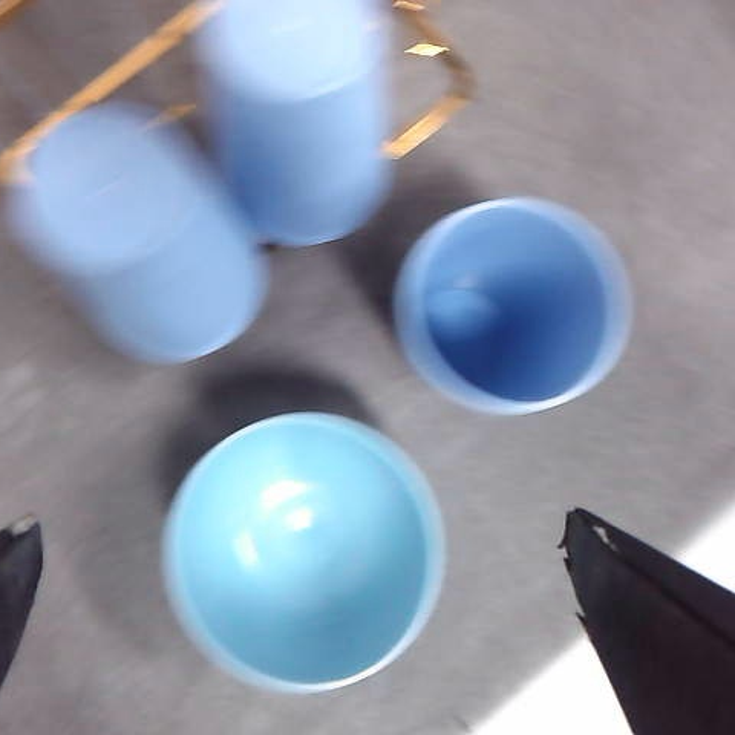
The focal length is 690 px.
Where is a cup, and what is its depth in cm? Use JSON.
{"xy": [513, 294], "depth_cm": 34.1}
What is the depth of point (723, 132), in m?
0.38
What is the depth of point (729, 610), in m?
0.09
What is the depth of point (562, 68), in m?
0.38
